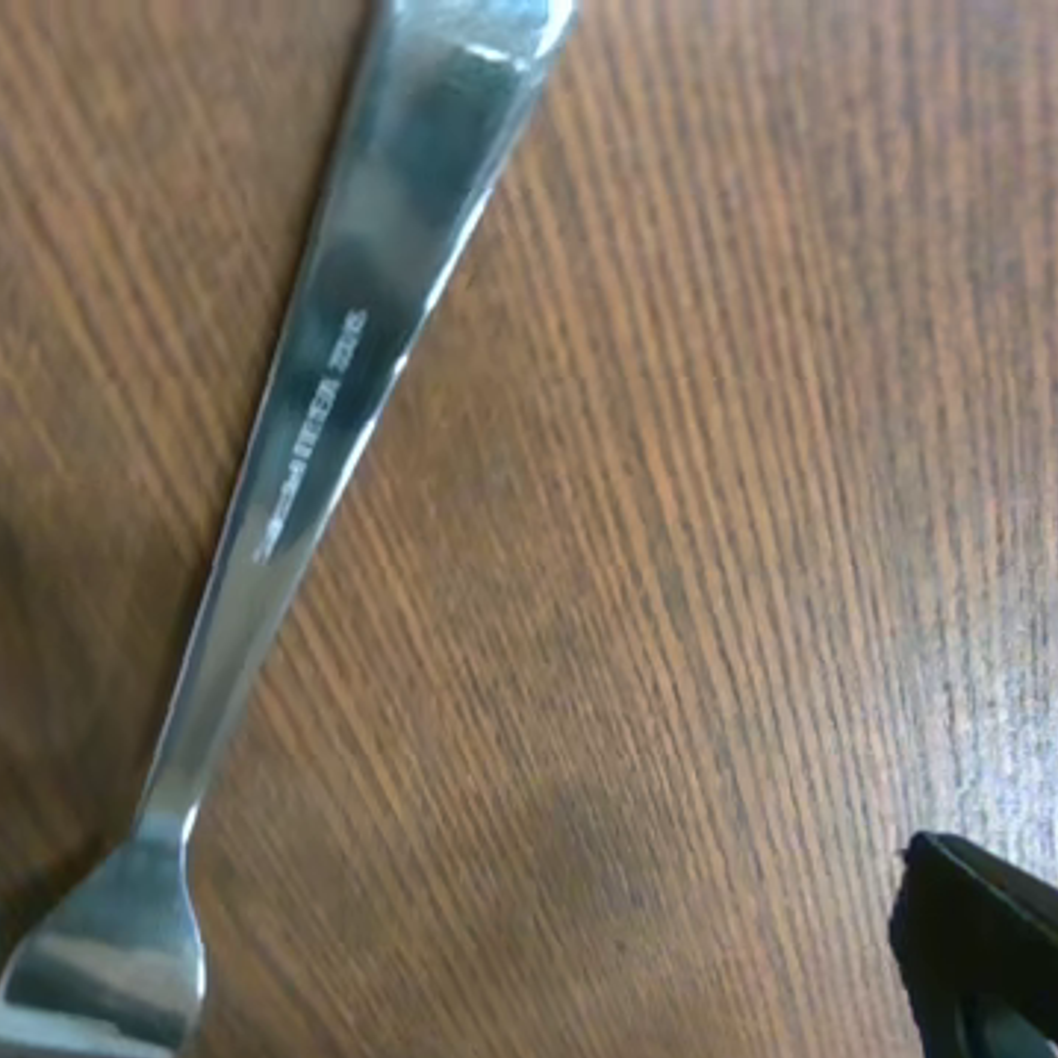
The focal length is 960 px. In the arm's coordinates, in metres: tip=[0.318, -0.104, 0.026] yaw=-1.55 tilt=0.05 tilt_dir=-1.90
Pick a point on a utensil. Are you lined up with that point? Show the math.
Utensil: at (104, 974)
Going straight down, the gripper lands at: (414, 674)
Error right in the picture: about -0.043 m
Error up in the picture: about -0.038 m
Picture right, in the arm's axes = (cos(yaw), sin(yaw)) = (cos(-1.55), sin(-1.55)) = (0.021, -1.000)
Picture up, in the arm's axes = (-sin(yaw), cos(yaw)) = (1.000, 0.021)
Move = error right * picture right + error up * picture up = -0.043 * (0.021, -1.000) + (-0.038) * (1.000, 0.021) = (-0.039, 0.042) m
Goal = tip + move = (0.318, -0.104) + (-0.039, 0.042) = (0.279, -0.062) m
Length of the move = sqrt((-0.039)^2 + 0.042^2) = 0.057 m
Lined up (within 0.02 m)? 0.057 >= 0.02, so no
